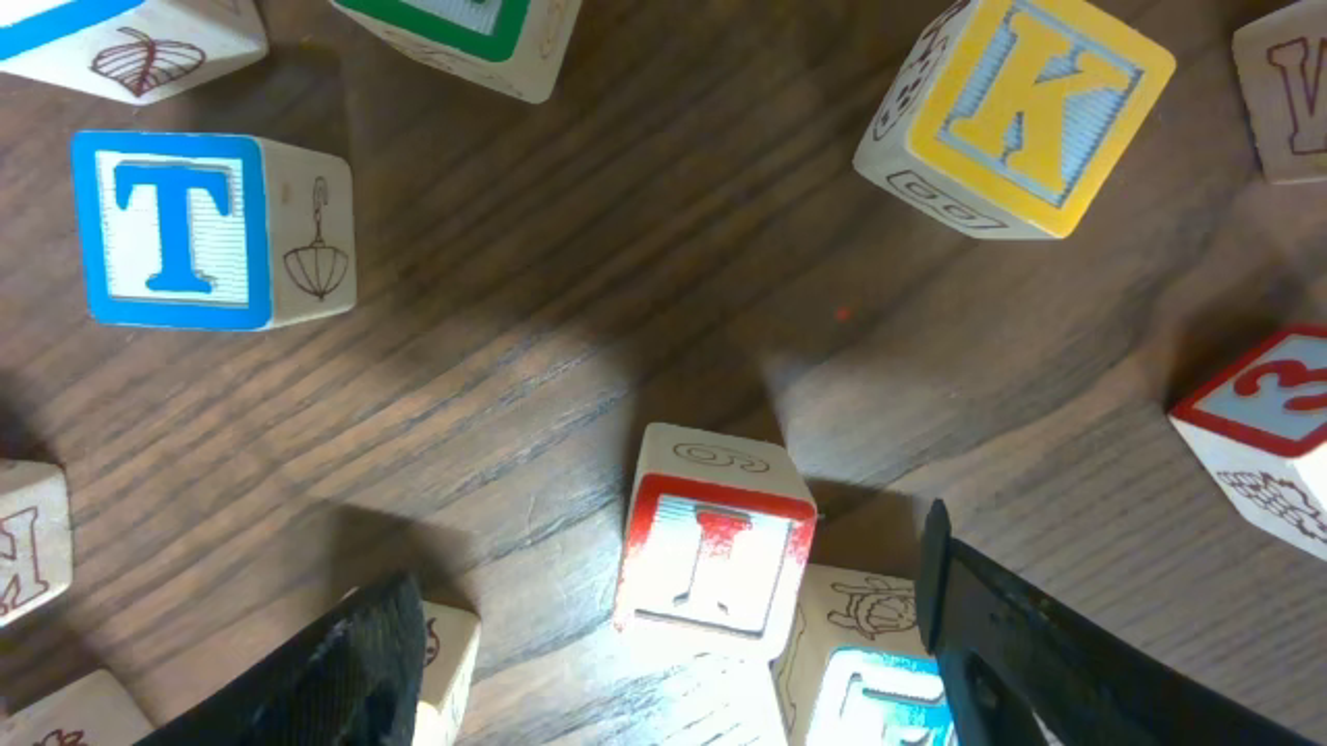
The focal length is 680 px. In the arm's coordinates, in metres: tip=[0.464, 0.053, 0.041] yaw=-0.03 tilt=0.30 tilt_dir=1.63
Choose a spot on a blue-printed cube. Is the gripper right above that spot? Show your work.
Blue-printed cube: at (882, 695)
Spot straight below the gripper: (659, 563)
Gap right in the picture: about 0.039 m
Gap up in the picture: about -0.025 m
Picture right, in the arm's axes = (cos(yaw), sin(yaw)) = (cos(-0.03), sin(-0.03)) = (1.000, -0.030)
Picture up, in the arm's axes = (-sin(yaw), cos(yaw)) = (0.030, 1.000)
Move = gap right * picture right + gap up * picture up = 0.039 * (1.000, -0.030) + (-0.025) * (0.030, 1.000) = (0.038, -0.026) m
New position = tip + move = (0.464, 0.053) + (0.038, -0.026) = (0.502, 0.027) m
Distance to move = sqrt(0.038^2 + (-0.026)^2) = 0.046 m
Lined up (within 0.02 m)? 0.046 >= 0.02, so no
